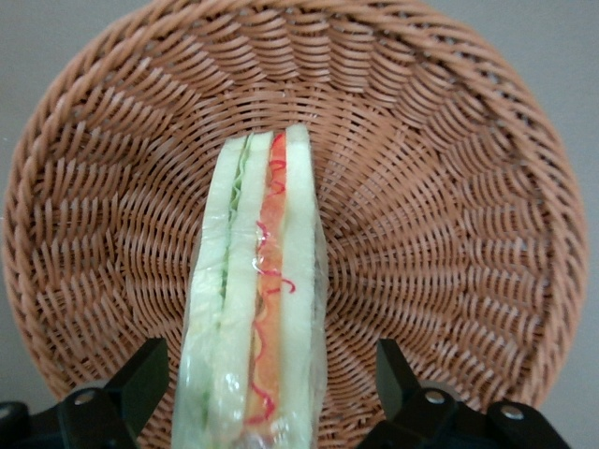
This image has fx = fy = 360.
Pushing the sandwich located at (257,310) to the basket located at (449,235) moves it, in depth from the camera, farther
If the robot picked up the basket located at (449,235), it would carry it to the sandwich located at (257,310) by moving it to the left in the frame.
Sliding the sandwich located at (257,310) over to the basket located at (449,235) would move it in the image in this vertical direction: up.
